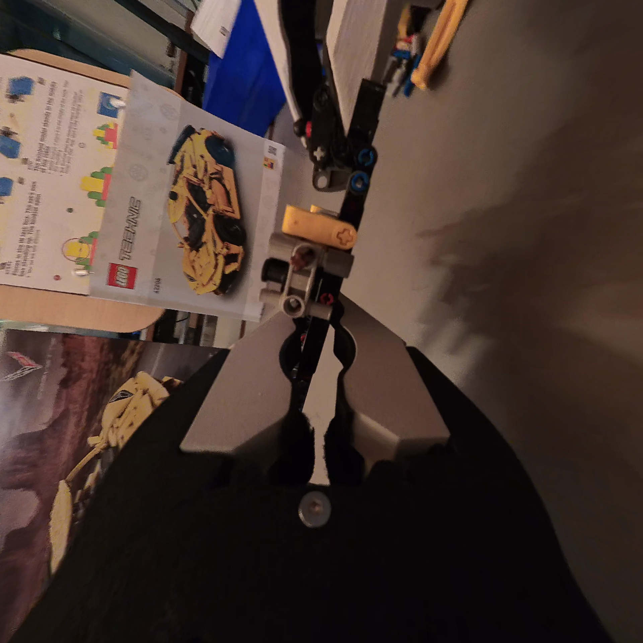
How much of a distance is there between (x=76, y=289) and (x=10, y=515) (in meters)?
0.252

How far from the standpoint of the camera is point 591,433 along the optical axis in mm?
103

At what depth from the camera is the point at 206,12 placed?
0.445m

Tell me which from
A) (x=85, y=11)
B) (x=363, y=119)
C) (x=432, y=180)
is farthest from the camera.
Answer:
(x=85, y=11)

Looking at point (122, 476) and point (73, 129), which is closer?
point (122, 476)

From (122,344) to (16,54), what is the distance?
15.03 inches

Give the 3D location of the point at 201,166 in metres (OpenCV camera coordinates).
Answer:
(-0.157, -0.203, 0.353)

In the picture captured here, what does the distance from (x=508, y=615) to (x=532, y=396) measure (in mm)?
105

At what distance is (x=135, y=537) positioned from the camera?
49 mm

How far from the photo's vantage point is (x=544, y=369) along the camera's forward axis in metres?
0.117

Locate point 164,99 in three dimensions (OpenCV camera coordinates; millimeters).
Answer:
(-194, -275, 334)

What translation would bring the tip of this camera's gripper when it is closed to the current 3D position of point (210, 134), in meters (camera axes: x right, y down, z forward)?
(-0.150, -0.237, 0.210)

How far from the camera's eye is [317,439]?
9.37 inches

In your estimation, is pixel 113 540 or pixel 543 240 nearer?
pixel 113 540

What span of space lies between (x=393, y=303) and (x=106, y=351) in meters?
0.370

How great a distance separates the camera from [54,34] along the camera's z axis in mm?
2918

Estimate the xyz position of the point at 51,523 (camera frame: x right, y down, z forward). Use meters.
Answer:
(-0.302, 0.226, 0.302)

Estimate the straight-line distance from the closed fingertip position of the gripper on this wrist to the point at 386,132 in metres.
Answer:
0.168

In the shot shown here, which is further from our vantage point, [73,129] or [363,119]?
[73,129]

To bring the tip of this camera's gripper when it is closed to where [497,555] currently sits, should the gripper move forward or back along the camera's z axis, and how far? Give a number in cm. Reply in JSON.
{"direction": "back", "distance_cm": 10.8}

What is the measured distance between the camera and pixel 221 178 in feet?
1.198

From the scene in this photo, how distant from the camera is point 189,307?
0.337m

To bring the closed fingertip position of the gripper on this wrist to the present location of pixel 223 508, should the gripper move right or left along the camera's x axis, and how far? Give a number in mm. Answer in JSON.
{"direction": "left", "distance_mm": 18}

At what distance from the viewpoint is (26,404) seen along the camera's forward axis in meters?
0.304

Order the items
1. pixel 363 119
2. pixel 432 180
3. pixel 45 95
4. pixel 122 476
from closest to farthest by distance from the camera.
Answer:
pixel 122 476 → pixel 363 119 → pixel 432 180 → pixel 45 95

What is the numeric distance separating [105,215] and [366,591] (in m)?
0.386
